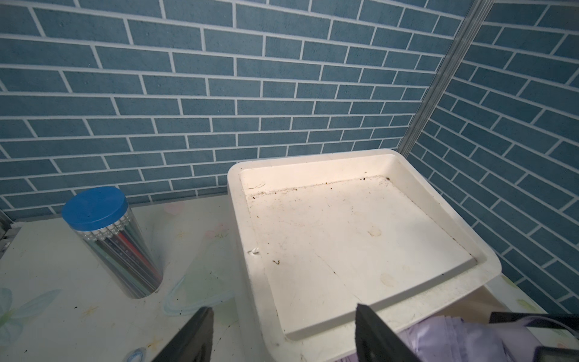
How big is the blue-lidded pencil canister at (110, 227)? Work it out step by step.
Physical size ≈ 20.7 cm
Edges: (81, 192), (159, 286)
Size in pixels = √((159 - 81)² + (286 - 192)²) = 122 px
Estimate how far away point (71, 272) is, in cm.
39.7
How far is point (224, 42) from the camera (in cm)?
40.2
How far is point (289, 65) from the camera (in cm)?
46.6
